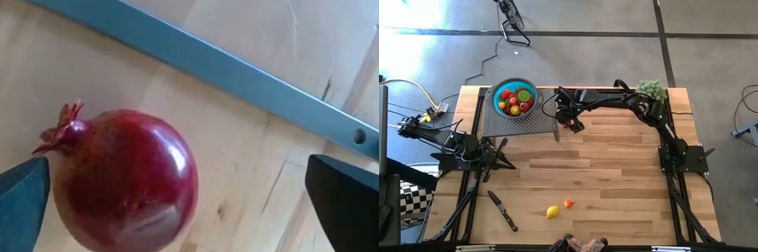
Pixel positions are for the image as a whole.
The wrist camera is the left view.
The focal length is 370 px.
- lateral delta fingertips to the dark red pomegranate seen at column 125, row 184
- About 0.7 inches left.
